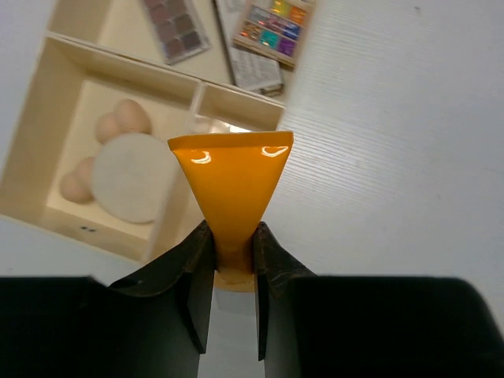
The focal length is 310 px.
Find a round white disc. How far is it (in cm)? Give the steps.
Location: (131, 164)
Endpoints: (120, 218), (140, 133)
Span in the image = sqrt((140 - 120)^2 + (218 - 133)^2) = 87 px
Real span: about 8.4 cm
Distance = focal length * real span / span in the image = 310 * 8.4 / 87 = 29.9 cm
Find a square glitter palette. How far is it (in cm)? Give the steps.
Location: (272, 29)
Endpoints: (242, 15), (304, 36)
Span in the image = sqrt((304 - 242)^2 + (36 - 15)^2) = 65 px
Real span: about 6.4 cm
Distance = focal length * real span / span in the image = 310 * 6.4 / 65 = 30.5 cm
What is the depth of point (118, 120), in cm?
29.7
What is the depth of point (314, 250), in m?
0.324
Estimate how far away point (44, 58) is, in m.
0.273
